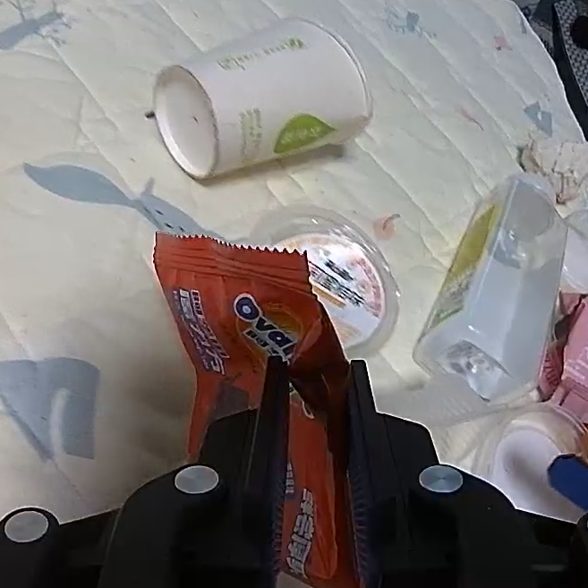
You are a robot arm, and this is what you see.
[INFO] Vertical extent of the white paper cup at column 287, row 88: 0.061 m.
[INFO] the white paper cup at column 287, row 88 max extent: 0.102 m.
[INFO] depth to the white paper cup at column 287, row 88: 0.239 m.
